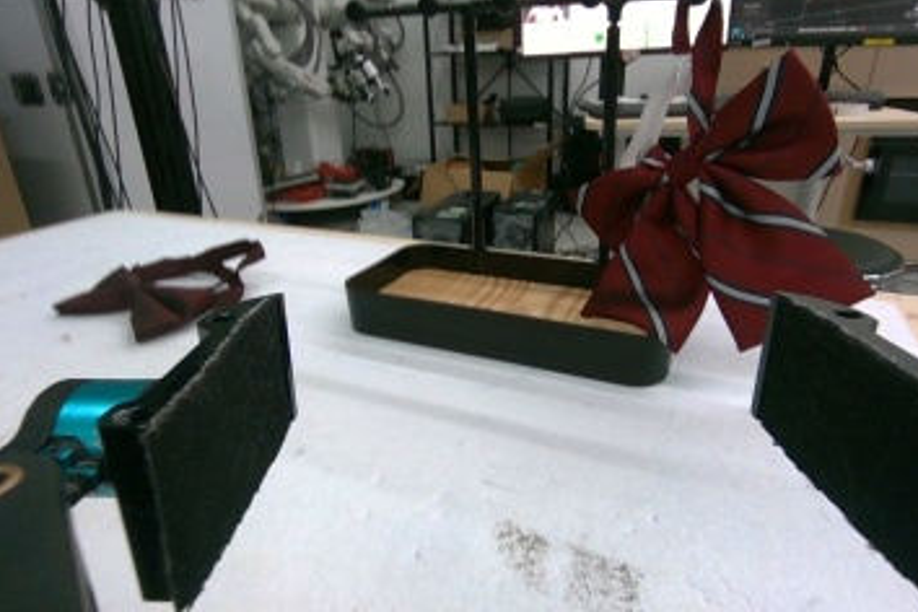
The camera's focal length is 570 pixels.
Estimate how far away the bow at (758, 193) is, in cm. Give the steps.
Actual span ≈ 12.2 cm
Endpoints: (658, 335), (823, 102)
Apparent span = √((823 − 658)² + (335 − 102)²) = 286 px
Depth = focal length × actual span / apparent span = 570 × 12.2 / 286 = 24.3 cm
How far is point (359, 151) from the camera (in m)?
3.434
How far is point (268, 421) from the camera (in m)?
0.089
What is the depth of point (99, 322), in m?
0.385
